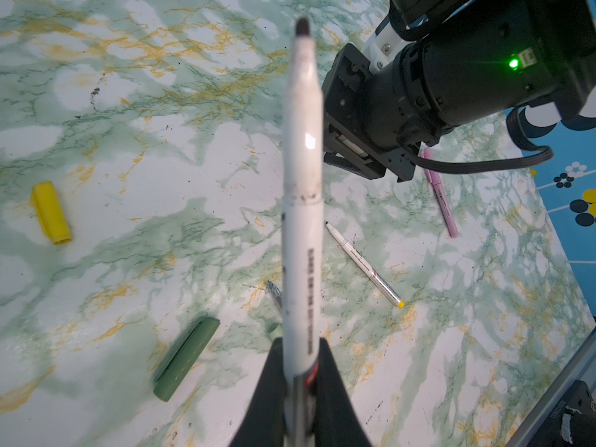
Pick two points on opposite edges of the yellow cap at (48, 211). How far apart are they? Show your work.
True span ≈ 4.3 cm
Endpoints: (39, 183), (60, 243)
Span in the image = √((60 − 39)² + (243 − 183)²) = 64 px
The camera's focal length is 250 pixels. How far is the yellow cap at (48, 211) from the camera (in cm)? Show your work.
Distance from the camera = focal length × true span ÷ span in the image = 250 × 4.3 ÷ 64 = 16.8 cm
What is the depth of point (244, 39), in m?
0.304
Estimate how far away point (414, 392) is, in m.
0.276
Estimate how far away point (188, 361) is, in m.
0.185
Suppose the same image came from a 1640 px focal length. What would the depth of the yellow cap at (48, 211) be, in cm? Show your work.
Distance from the camera = focal length × true span ÷ span in the image = 1640 × 4.3 ÷ 64 = 110.2 cm
